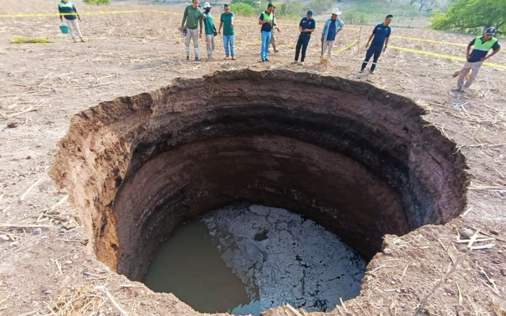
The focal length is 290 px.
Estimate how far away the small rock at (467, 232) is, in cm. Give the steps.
Opposite edges: (458, 231), (474, 233)
Real size ≈ 20.5 cm
Size in pixels = √((474 - 458)² + (233 - 231)²) = 16 px
Depth = focal length · real size / size in pixels = 290 · 20.5 / 16 = 371.6 cm
